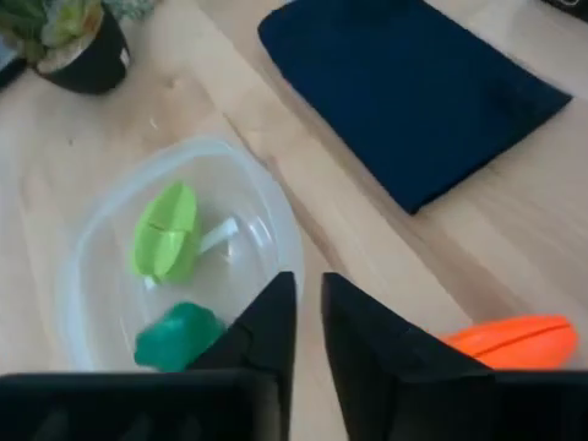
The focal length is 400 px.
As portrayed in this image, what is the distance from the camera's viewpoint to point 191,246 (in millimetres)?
275

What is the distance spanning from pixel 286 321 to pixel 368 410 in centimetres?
2.1

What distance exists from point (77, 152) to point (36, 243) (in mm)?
102

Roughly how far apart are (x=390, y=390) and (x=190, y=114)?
35.0 centimetres

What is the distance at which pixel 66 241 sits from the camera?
14.18 inches

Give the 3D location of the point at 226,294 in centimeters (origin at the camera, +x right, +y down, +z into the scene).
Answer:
(-4.9, 5.3, 27.9)

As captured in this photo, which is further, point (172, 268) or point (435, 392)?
point (172, 268)

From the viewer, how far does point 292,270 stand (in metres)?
0.263

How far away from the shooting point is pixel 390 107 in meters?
0.279

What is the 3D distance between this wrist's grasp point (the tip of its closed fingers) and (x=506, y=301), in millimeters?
160

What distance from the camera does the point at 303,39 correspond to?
334mm

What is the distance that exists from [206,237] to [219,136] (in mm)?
95

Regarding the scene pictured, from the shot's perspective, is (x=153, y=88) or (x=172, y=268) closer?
(x=172, y=268)

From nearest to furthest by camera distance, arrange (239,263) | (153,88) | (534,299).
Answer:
(534,299)
(239,263)
(153,88)

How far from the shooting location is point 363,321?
0.076m

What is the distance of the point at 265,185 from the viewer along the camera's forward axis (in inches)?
10.36

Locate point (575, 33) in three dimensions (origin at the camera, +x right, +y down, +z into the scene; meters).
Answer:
(0.183, -0.122, 0.267)

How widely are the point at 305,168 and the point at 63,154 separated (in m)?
0.283

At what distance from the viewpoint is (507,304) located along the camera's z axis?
221mm

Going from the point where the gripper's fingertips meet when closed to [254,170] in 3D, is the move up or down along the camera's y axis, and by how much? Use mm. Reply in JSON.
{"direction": "up", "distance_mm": 54}

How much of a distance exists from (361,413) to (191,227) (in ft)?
0.714

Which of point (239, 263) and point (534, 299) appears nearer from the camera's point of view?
point (534, 299)

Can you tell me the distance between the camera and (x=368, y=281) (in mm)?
251

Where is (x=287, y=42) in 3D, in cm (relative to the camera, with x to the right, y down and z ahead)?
(-0.6, -15.2, 33.8)

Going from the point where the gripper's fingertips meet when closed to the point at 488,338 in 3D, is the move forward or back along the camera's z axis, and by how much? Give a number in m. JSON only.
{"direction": "forward", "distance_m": 0.081}

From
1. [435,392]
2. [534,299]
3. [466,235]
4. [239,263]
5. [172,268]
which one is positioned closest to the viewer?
[435,392]

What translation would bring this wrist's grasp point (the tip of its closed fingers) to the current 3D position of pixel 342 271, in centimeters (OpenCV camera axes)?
(2.6, 1.3, 14.9)
